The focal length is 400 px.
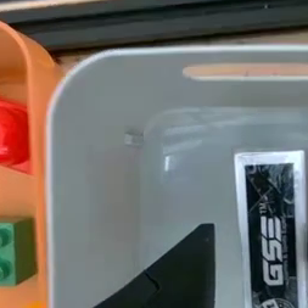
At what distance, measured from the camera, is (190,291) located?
66 mm

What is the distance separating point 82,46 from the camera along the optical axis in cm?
20.4

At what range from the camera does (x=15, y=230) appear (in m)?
0.209

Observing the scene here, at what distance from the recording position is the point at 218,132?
19.8cm

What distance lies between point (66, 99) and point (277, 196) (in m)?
0.078

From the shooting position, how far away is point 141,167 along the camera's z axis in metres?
0.209

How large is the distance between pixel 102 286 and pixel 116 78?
8.7 centimetres

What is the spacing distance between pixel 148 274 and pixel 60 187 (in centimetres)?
7.4

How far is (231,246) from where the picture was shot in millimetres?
196

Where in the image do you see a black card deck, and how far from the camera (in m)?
(272, 259), 0.099 m

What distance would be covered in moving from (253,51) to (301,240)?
6.1 centimetres

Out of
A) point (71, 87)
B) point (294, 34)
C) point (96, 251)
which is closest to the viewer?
point (71, 87)

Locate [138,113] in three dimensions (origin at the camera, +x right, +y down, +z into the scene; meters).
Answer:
(-0.007, -0.019, 0.191)

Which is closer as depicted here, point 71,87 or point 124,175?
point 71,87

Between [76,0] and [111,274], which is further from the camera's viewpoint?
[76,0]

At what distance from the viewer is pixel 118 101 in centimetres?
16.6

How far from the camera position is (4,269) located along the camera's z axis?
206mm

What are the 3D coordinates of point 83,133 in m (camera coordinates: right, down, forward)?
(-0.025, -0.007, 0.152)
